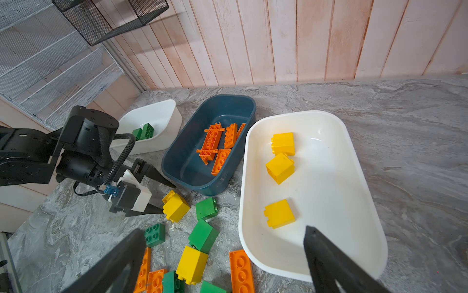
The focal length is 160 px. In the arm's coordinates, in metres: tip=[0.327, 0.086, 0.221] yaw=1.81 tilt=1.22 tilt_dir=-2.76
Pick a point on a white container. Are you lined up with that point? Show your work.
White container: at (329, 177)
Where the gripper would land if lowered vertically: (263, 269)
Gap right in the picture ≈ 0.127 m
Gap up in the picture ≈ 0.122 m
Picture right, in the arm's axes = (cos(yaw), sin(yaw)) = (cos(1.81), sin(1.81)) = (-0.237, 0.972)
Picture up, in the arm's axes = (-sin(yaw), cos(yaw)) = (-0.972, -0.237)
Move = gap right × picture right + gap up × picture up = 0.127 × (-0.237, 0.972) + 0.122 × (-0.972, -0.237) = (-0.149, 0.095) m
New position = tip + move = (0.327, 0.086) + (-0.149, 0.095) = (0.178, 0.181) m
Length of the move = √((-0.149)² + 0.095²) = 0.177 m
Lined up (within 0.02 m)? 0.177 ≥ 0.02, so no
